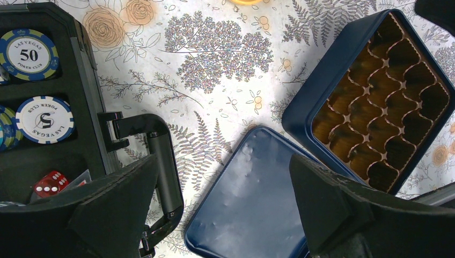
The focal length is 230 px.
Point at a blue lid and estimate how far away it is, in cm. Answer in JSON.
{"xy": [245, 224], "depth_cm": 31.9}
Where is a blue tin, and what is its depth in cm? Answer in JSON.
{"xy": [353, 43], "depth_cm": 27.1}
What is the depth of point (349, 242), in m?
0.078
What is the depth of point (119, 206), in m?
0.094
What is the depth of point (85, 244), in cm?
7.2
